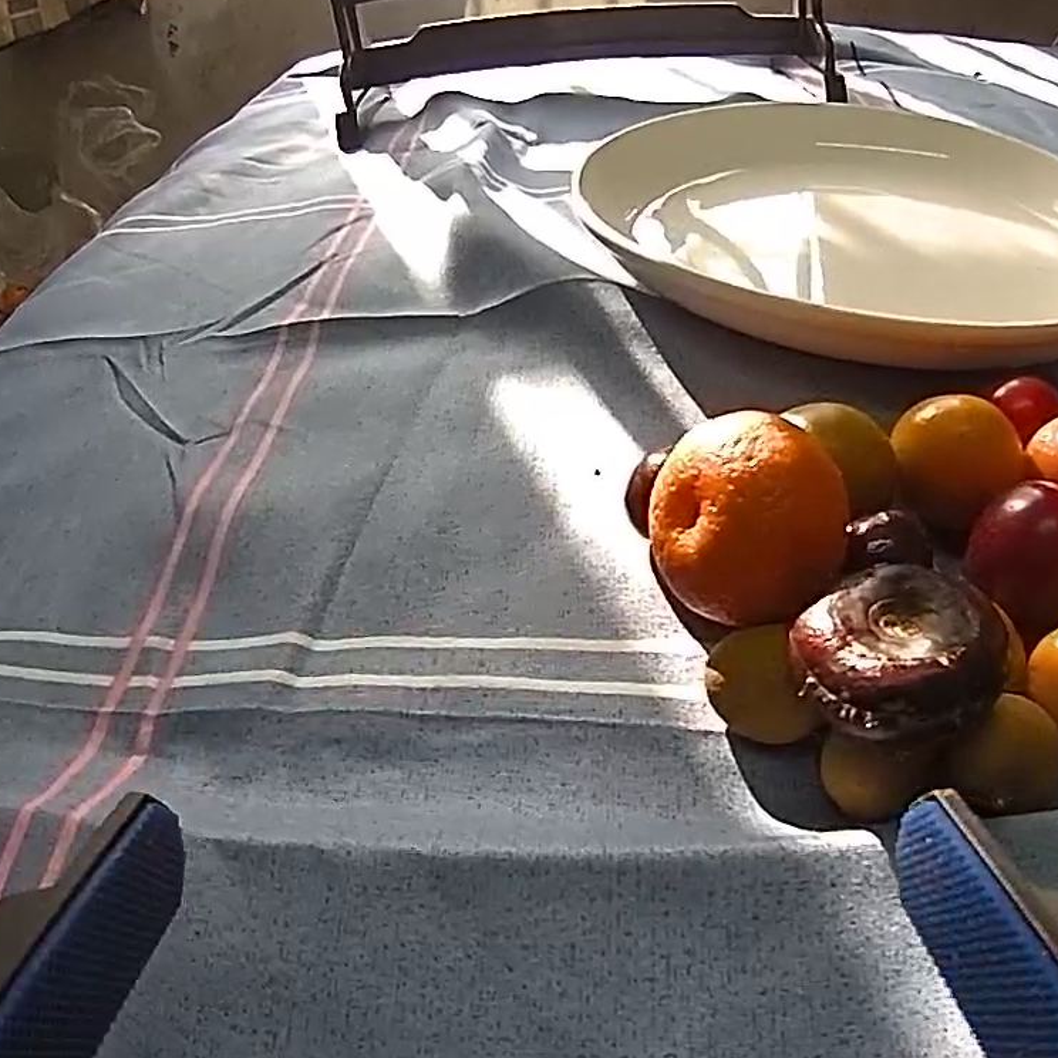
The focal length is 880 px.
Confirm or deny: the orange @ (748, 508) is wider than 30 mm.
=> yes
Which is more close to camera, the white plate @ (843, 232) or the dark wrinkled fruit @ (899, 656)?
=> The dark wrinkled fruit is nearer.
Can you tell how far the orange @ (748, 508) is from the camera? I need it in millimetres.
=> 168 mm from the camera.
